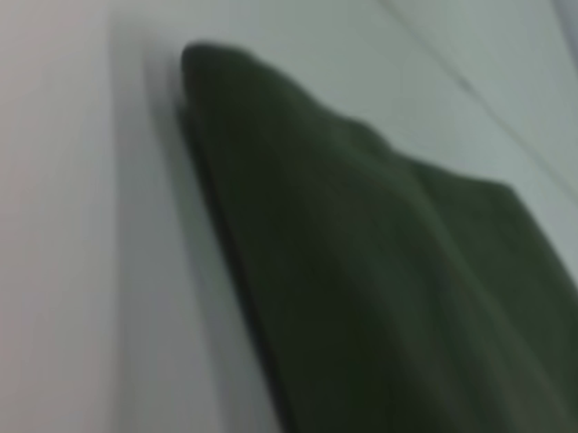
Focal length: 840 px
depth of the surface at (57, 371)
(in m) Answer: 0.170 m.
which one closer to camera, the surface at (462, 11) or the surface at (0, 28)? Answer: The surface at (0, 28).
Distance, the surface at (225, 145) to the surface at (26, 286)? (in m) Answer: 0.079 m.
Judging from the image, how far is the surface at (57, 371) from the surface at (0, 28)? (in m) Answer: 0.080 m.
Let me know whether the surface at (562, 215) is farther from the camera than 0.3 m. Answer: Yes.
